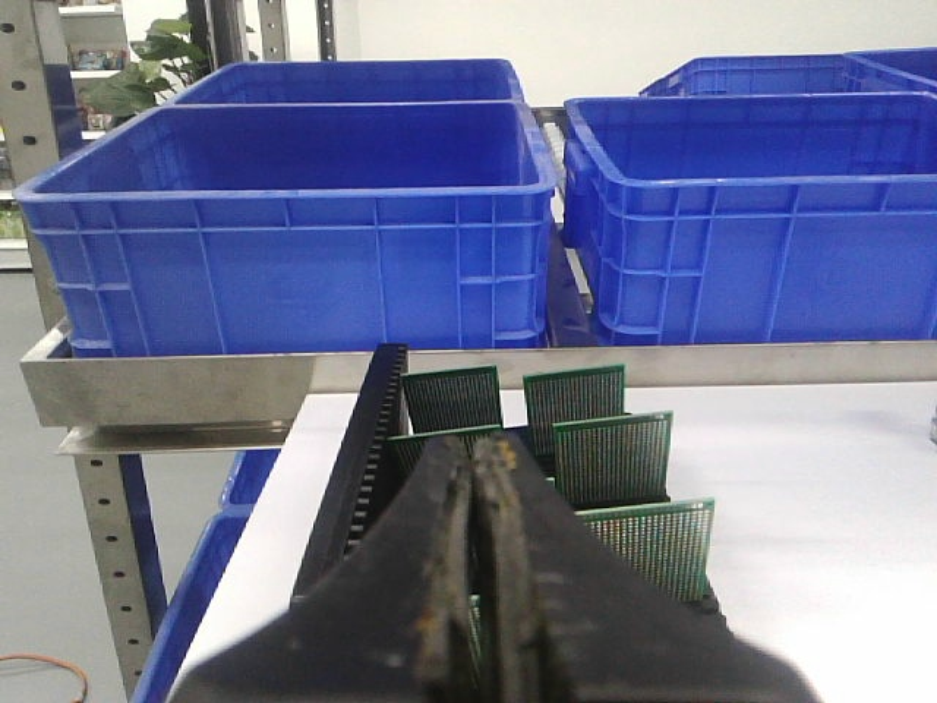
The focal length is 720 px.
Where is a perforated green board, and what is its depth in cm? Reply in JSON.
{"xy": [609, 457], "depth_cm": 37.9}
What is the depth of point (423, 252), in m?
0.562
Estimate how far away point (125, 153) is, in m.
0.707
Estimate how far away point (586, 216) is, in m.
0.685
